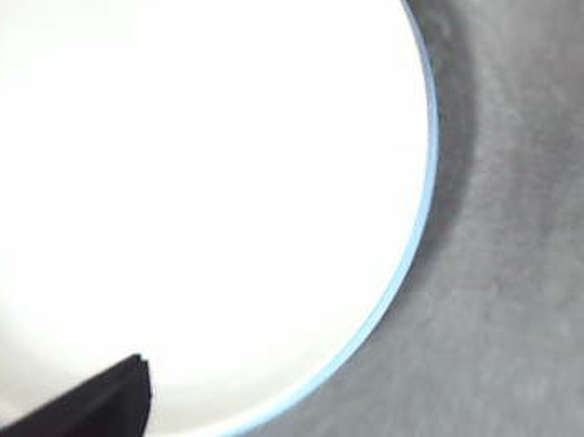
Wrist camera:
How far do the fingertips need to slide left or right to match up with the white plate at (134, 126)? No need to be exact.
=> left: 4 inches
Checking: how far is the white plate at (134, 126) from my camera right now? No need to be exact.
=> 11 inches
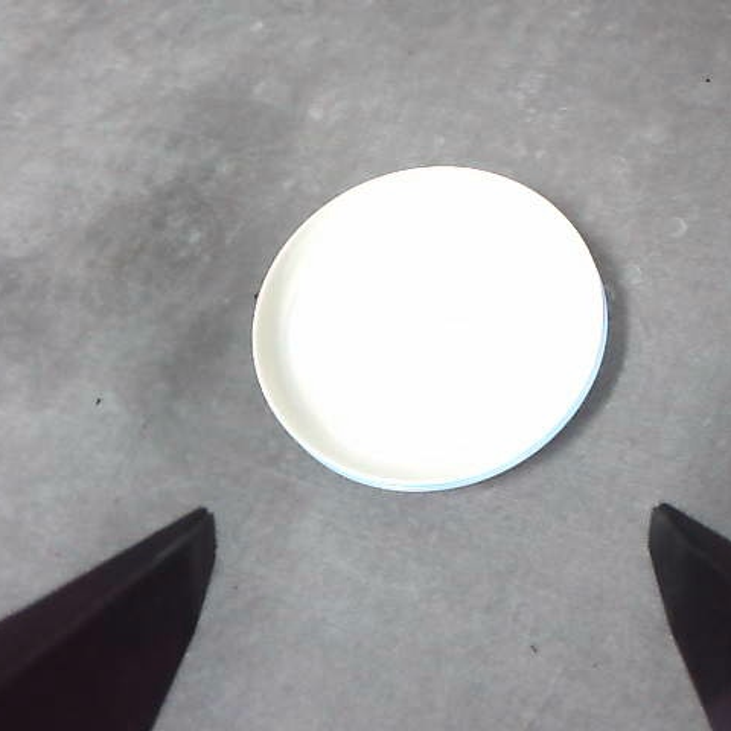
Checking: how far is the white plate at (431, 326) from my camera right now? No need to be exact.
=> 16 inches
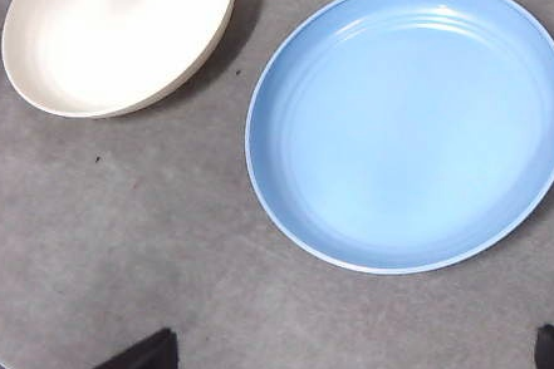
Checking: how far is the blue plate at (408, 122) from my camera right now? No need to be exact.
=> 14 inches
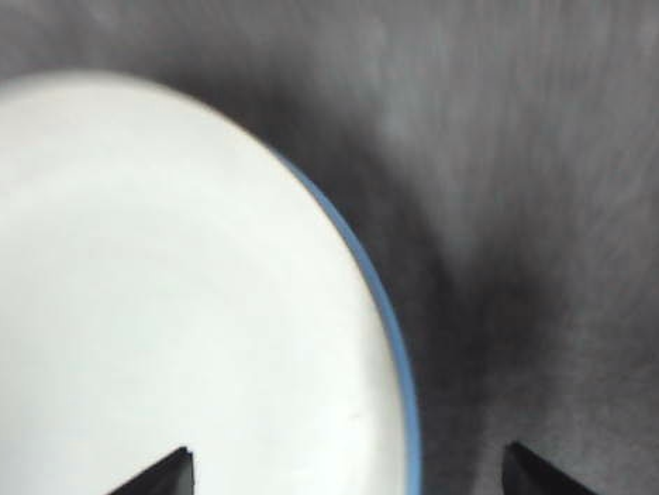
Checking: how far is the white plate at (97, 330) from my camera right now? No need to be exact.
=> 8 inches
